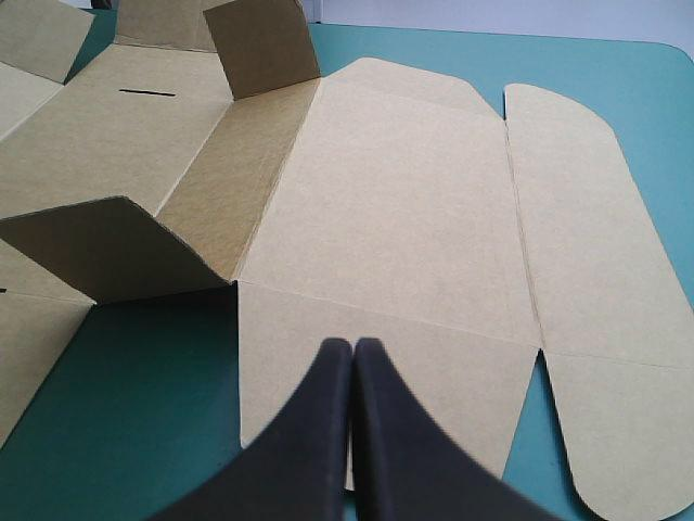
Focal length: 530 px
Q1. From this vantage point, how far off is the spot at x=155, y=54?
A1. 61.9cm

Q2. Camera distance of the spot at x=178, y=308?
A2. 34.2cm

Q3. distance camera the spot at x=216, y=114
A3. 52.0cm

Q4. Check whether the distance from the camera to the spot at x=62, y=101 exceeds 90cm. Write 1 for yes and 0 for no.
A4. 0

